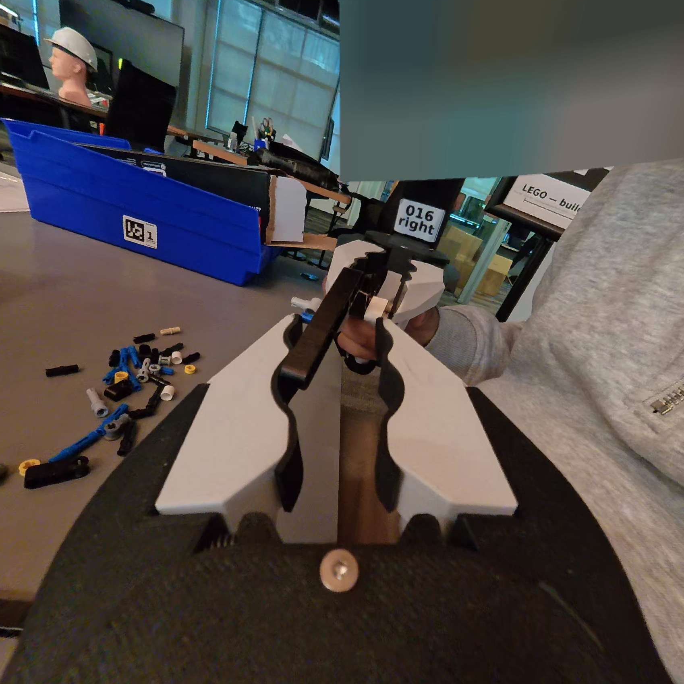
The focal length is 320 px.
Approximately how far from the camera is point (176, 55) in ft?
15.80

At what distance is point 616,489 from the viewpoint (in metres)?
0.16

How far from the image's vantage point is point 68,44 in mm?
2086

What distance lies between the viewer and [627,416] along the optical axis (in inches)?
6.54

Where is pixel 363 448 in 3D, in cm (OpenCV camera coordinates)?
(1.7, 8.3, 24.8)

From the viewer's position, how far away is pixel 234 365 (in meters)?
0.10

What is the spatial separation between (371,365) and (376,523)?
0.14 meters

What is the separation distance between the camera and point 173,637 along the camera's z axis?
0.04m

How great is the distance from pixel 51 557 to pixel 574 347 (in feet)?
0.94

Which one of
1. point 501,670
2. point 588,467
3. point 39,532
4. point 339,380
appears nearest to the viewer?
point 501,670

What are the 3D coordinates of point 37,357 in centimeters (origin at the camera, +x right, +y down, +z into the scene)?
(-20.4, 1.1, 22.0)

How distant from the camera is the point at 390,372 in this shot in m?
0.10

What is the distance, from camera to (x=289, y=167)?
1.52 meters

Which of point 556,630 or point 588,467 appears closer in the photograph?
point 556,630

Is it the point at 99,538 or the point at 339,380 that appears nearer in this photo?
the point at 99,538

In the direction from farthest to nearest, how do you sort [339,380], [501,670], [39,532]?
[339,380] > [39,532] > [501,670]

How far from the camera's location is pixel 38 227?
1.293 ft

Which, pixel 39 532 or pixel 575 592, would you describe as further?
pixel 39 532

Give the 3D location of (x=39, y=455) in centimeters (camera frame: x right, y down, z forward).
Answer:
(-15.3, 5.8, 16.4)

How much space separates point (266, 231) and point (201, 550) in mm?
437

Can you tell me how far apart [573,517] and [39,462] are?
216 mm

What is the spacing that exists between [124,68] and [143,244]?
2.11 m

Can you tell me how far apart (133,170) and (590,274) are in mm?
450
